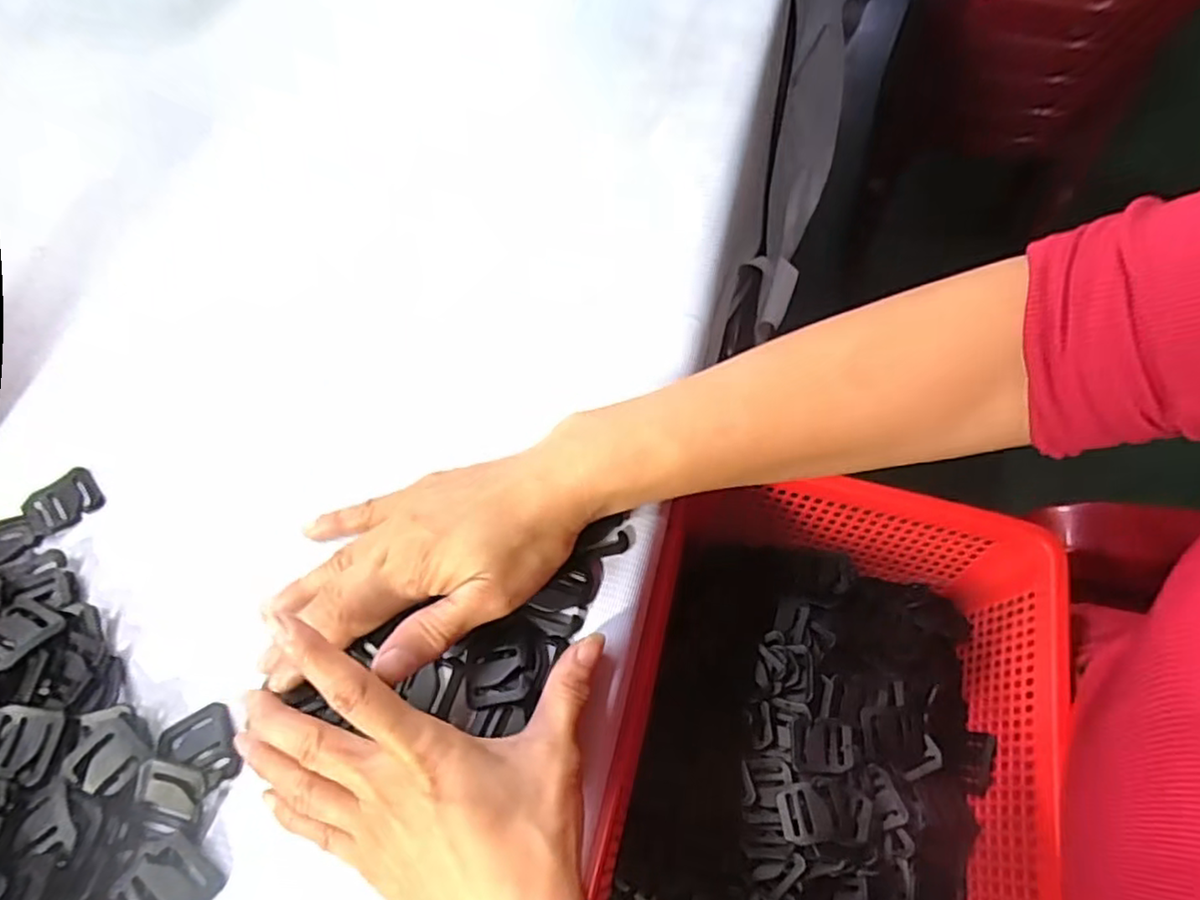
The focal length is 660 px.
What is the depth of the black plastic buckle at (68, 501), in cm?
34.5
